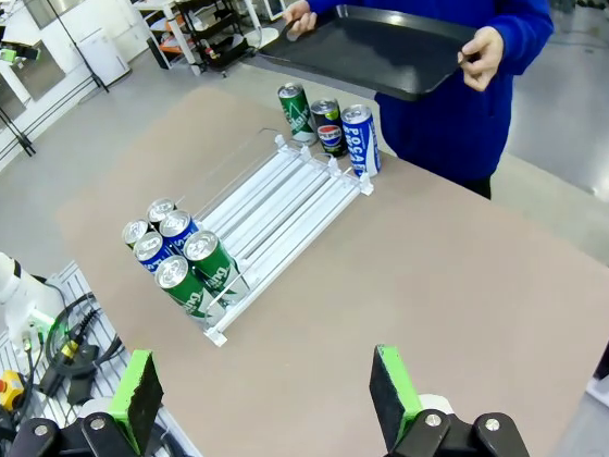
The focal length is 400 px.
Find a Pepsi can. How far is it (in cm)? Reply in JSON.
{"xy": [177, 226], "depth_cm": 57.7}
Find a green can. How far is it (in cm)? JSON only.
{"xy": [290, 94], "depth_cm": 72.1}
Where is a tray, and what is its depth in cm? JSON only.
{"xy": [397, 53], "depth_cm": 64.2}
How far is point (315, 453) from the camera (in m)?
0.459
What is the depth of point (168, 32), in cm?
318.3
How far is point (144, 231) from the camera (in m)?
0.626
